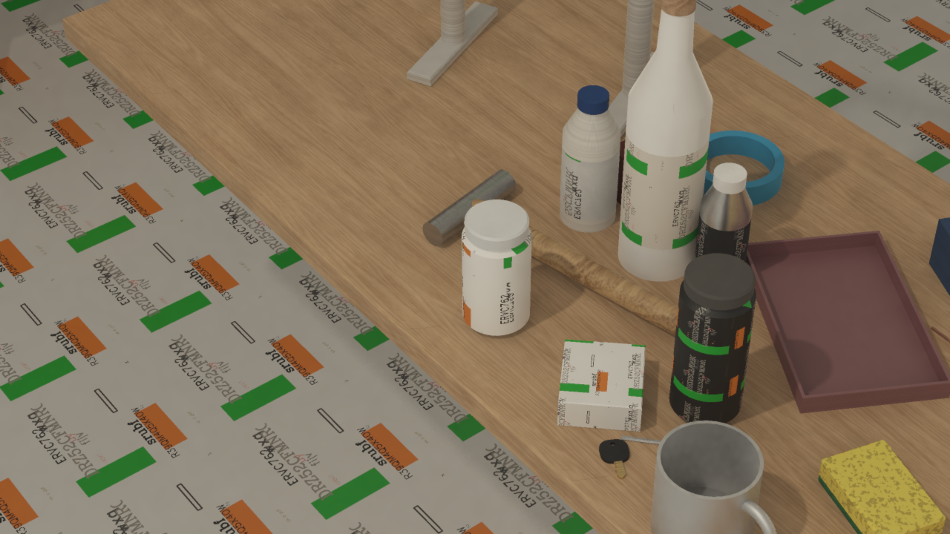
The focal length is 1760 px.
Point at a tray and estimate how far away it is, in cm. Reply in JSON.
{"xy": [844, 322], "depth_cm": 162.7}
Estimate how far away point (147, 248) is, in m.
2.99
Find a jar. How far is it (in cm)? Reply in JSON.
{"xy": [496, 267], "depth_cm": 155.7}
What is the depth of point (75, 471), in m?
2.61
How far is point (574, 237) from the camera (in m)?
1.73
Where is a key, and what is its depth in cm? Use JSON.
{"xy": [615, 455], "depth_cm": 150.4}
